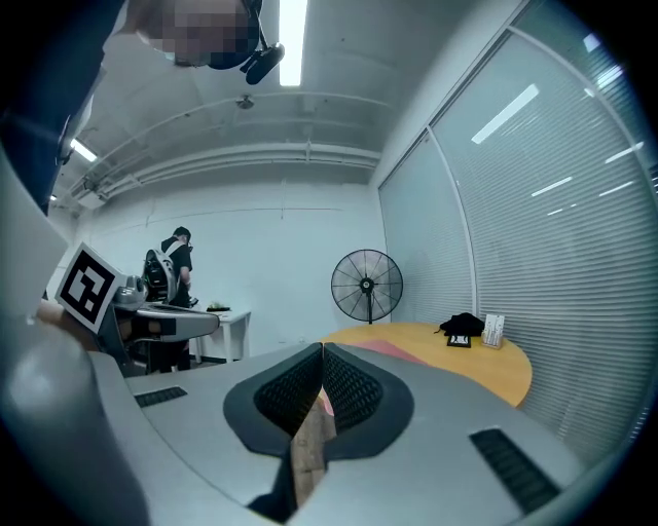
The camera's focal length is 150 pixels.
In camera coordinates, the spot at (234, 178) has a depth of 1.92m.
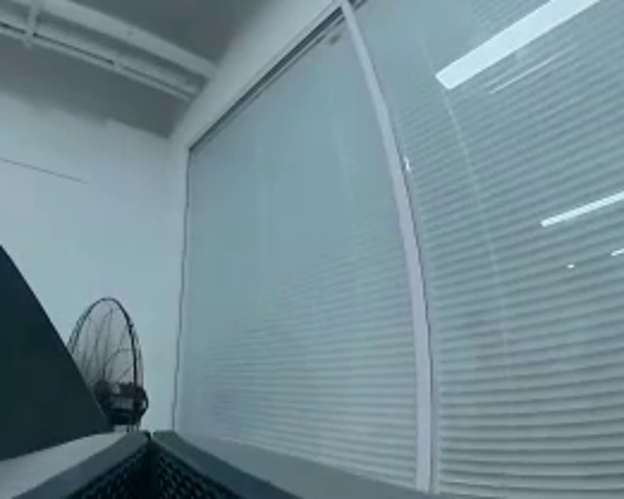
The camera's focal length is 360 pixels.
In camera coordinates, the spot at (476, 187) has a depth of 0.81m.
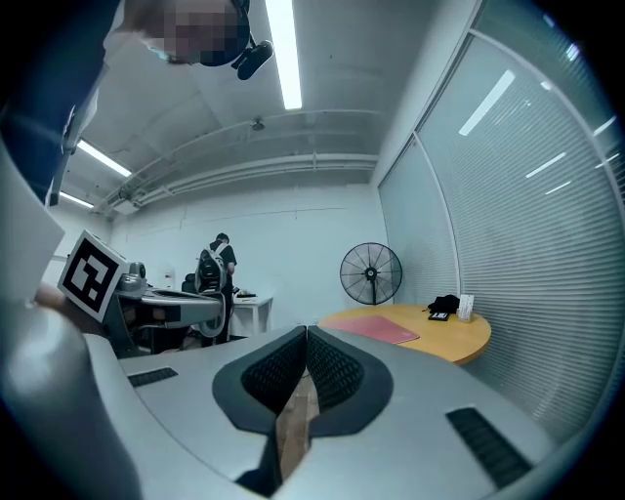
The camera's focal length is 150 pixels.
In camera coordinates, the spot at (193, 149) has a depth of 2.02m.
